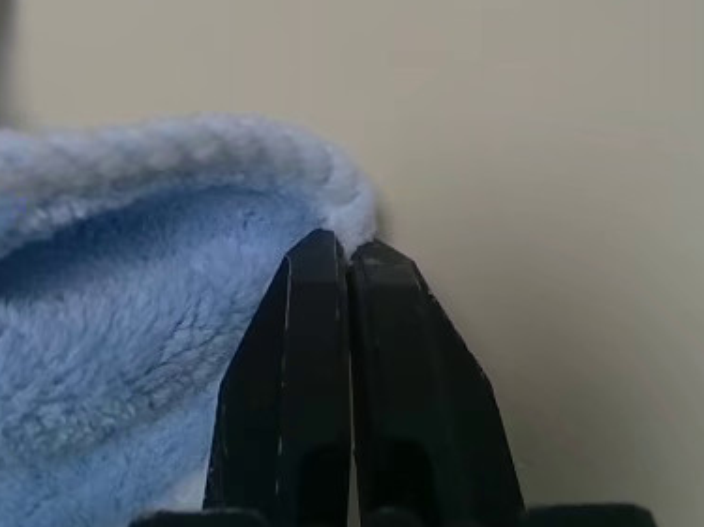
the surface at 32,501 range from camera (m) ... 0.119
distance the surface at 32,225 to the surface at 397,203 (m) ... 0.072
the surface at 397,203 depth (from camera) (m) ... 0.150
front-most of the surface at 74,212, the surface at 321,229 ... surface at 74,212
nearer the camera, the surface at 32,225 or the surface at 265,210 ... surface at 32,225
real distance the surface at 32,501 to the surface at 74,212 (m) ... 0.049
the surface at 419,432 observed depth (m) ... 0.087
